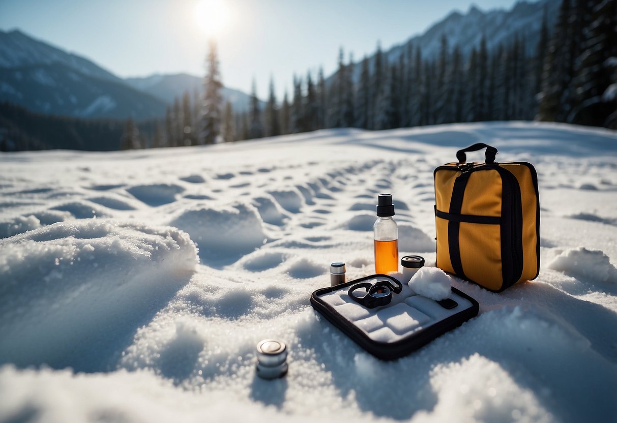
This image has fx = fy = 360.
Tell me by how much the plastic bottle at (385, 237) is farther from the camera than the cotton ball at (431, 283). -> 14.1 cm
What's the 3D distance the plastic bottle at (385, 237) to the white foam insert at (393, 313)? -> 19.7 cm
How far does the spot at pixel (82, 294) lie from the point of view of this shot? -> 48.2 cm
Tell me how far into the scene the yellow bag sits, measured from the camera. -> 54.0 cm
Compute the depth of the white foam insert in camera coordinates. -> 48.6 cm
